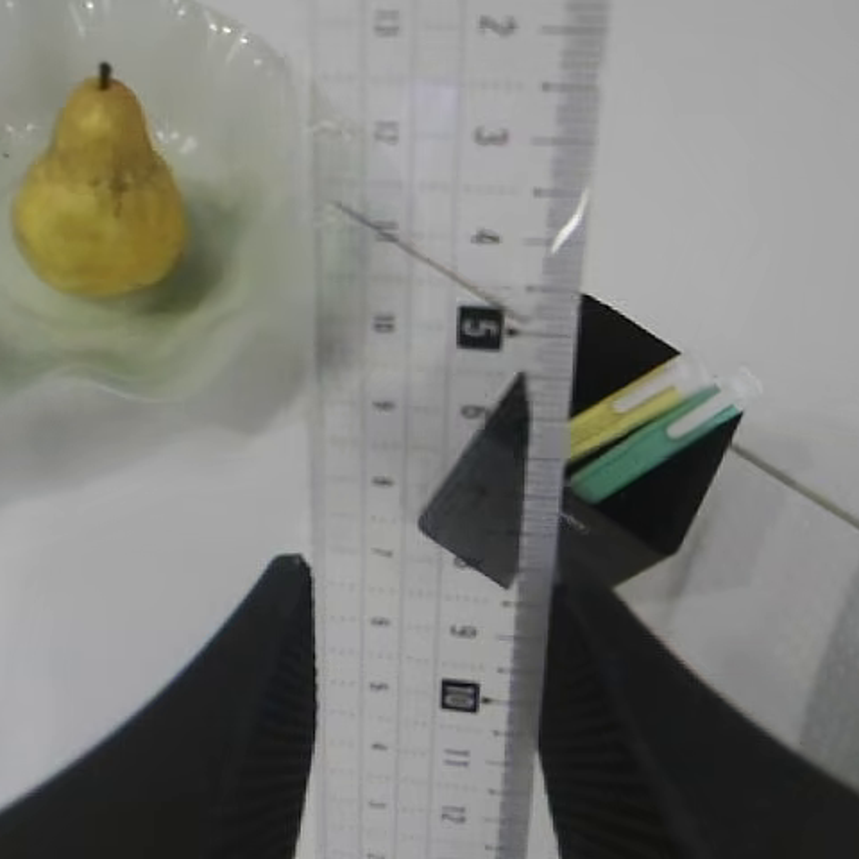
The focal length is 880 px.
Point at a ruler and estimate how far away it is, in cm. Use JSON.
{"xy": [457, 115], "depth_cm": 9.2}
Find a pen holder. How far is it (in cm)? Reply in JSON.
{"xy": [612, 537], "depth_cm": 28.6}
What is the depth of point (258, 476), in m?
0.367
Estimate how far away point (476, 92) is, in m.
0.091
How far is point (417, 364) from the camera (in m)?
0.103
